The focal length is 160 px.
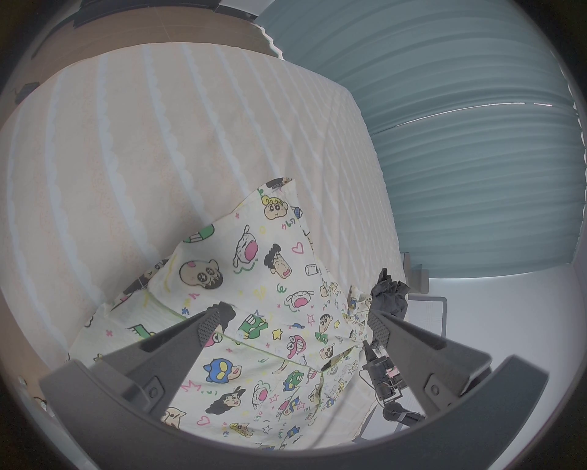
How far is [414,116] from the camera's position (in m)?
0.803

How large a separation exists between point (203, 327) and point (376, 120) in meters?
1.501

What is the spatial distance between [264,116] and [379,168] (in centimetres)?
94.2

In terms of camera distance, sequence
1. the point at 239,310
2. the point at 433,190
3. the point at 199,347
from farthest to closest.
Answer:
the point at 433,190 > the point at 239,310 > the point at 199,347

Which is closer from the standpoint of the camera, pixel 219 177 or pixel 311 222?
pixel 219 177

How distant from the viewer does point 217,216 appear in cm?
19.6

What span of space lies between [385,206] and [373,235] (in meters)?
0.422

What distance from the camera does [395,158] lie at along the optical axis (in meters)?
1.085

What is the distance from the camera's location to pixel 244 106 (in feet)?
0.775

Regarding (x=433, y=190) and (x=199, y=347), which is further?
(x=433, y=190)

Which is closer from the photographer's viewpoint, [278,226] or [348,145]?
[278,226]

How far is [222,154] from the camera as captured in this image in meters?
0.206

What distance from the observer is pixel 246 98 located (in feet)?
0.787

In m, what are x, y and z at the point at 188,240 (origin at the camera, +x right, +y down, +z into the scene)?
(-0.119, 0.005, 0.160)

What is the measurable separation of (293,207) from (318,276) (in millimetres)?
143

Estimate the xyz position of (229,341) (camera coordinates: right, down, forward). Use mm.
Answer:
(-86, 142, 180)

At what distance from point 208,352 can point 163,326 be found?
0.066 metres

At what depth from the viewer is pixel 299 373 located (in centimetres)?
26.4

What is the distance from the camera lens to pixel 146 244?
0.433 feet

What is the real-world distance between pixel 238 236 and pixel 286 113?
31.1cm

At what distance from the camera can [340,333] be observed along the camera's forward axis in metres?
0.371

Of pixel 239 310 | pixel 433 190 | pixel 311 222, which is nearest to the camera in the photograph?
pixel 239 310

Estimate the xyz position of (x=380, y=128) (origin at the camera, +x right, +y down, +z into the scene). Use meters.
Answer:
(0.693, -0.845, 1.013)
